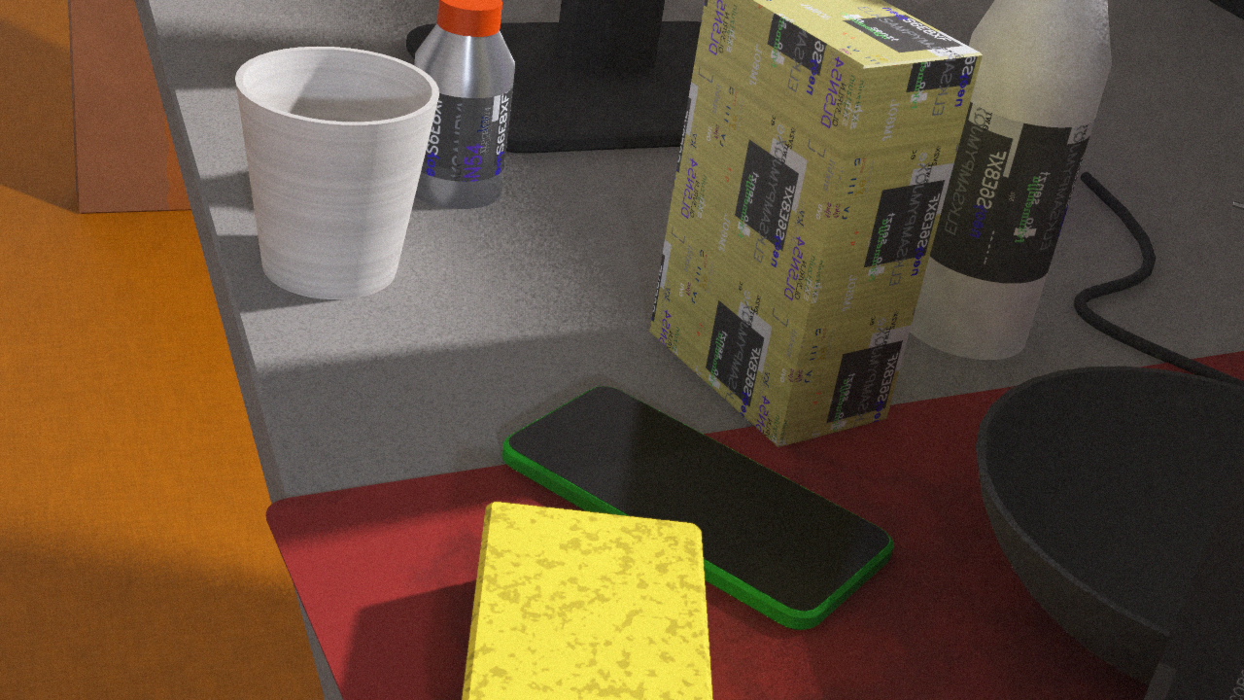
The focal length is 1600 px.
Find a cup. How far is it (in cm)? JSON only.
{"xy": [330, 168], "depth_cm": 65.4}
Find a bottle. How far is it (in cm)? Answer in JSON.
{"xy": [466, 105], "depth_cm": 76.1}
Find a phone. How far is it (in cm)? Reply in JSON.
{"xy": [708, 487], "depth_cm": 59.8}
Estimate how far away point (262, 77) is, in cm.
69.2
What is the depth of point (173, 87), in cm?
86.8
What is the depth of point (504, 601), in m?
0.49
